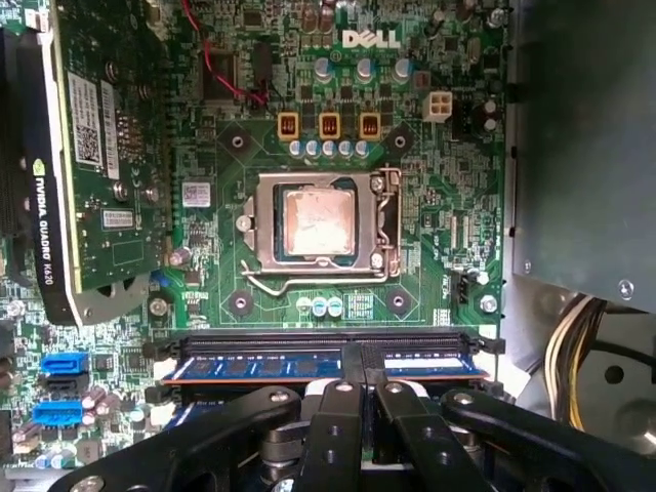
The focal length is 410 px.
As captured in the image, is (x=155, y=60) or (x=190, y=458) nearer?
(x=190, y=458)

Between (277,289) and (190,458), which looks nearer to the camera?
(190,458)

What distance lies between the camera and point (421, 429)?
3.61 inches

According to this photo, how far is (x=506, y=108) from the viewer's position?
19.3 centimetres

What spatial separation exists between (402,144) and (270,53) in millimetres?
72

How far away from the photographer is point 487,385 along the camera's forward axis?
179mm

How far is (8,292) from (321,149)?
0.532 ft

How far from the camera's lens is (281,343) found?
0.19 metres

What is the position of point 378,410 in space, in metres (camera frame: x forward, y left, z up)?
(0.114, -0.014, -0.045)

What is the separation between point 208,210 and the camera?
0.618ft

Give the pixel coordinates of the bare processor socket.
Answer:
[313, 219]

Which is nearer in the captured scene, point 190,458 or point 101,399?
point 190,458

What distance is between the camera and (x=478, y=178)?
7.47 inches

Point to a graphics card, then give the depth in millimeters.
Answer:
(93, 154), 126 millimeters

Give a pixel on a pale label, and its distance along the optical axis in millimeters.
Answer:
(426, 363), 187 millimeters

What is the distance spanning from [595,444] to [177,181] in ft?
0.59

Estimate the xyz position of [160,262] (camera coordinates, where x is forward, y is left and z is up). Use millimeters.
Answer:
(173, 72, -5)

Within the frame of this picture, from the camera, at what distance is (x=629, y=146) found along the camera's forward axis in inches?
4.90

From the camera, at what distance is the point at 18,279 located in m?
0.19

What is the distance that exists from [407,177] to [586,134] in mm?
72
